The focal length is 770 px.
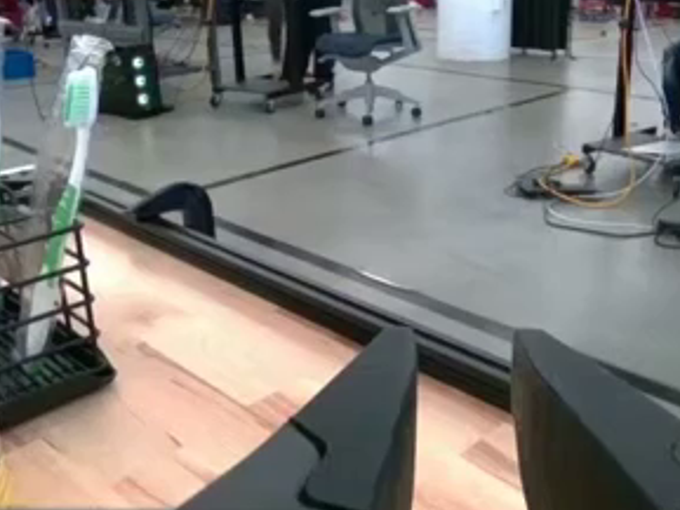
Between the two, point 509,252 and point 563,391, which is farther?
point 509,252

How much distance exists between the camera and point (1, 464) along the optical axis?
1.119 ft

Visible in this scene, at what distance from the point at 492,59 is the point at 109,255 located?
19.880 ft

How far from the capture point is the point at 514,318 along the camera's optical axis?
2489 mm

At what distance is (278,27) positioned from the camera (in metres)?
5.235

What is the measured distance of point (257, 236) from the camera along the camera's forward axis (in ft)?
10.380

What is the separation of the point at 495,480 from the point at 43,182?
28.8 cm

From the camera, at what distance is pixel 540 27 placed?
19.606ft

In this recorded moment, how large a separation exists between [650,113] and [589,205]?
46.51 inches

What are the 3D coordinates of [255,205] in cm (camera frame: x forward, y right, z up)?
(349.7, -37.8, 22.6)

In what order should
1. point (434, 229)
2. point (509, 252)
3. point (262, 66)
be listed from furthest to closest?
point (262, 66) → point (434, 229) → point (509, 252)

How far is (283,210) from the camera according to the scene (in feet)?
11.234

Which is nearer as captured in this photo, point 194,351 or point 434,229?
point 194,351

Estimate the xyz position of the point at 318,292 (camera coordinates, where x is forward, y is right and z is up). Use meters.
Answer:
(0.545, -0.014, -0.026)

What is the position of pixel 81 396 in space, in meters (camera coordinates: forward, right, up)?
(0.458, -0.150, -0.082)

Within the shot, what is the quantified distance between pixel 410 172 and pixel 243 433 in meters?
3.541

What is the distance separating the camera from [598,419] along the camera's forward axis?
2.93 inches

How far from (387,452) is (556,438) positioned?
0.023 meters

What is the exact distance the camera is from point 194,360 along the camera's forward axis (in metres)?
0.494

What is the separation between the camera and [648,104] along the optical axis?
14.164 feet

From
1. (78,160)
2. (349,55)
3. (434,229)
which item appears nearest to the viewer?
(78,160)

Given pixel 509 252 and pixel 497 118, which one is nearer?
pixel 509 252

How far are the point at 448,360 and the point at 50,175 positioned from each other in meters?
0.251
